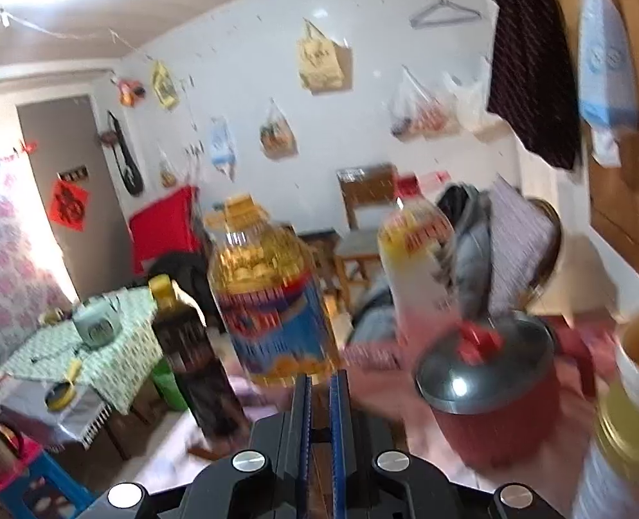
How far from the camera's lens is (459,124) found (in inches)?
85.79

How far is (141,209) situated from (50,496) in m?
2.30

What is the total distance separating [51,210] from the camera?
92.00 inches

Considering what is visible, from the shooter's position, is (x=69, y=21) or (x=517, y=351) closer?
(x=517, y=351)

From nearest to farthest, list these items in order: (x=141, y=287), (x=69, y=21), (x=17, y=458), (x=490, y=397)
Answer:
(x=490, y=397) → (x=17, y=458) → (x=69, y=21) → (x=141, y=287)

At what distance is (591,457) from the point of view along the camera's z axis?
10.21 inches

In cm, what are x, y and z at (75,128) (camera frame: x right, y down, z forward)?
(-192.5, -106.7, 258.6)

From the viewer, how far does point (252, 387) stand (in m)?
0.63

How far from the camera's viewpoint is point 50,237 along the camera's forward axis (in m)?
2.28

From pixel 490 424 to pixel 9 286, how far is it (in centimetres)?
262.8

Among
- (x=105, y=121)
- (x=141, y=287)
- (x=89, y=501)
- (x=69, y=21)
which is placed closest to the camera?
(x=89, y=501)

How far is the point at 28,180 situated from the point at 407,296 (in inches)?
107.36

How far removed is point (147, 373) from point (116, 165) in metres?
1.96

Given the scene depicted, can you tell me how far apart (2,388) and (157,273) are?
4.243ft

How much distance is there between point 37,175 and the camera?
7.347 ft

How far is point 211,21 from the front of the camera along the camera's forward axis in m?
2.35

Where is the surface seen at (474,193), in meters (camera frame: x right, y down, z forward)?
(0.484, -0.211, 1.162)

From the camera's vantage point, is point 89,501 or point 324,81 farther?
point 324,81

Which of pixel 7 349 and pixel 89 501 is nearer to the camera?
pixel 89 501

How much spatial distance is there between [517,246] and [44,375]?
2011 mm

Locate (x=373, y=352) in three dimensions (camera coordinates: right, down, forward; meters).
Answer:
(0.099, 0.168, 0.700)

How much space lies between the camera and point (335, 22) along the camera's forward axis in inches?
85.13

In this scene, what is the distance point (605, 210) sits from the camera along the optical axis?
86.9 centimetres
